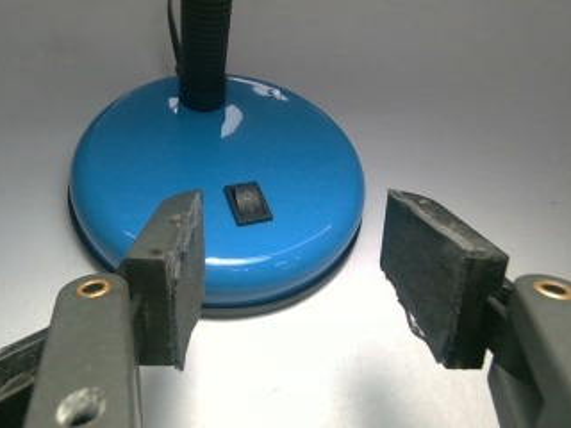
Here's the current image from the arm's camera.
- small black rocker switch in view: Y
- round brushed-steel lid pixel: not visible
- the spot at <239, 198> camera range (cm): 16.1
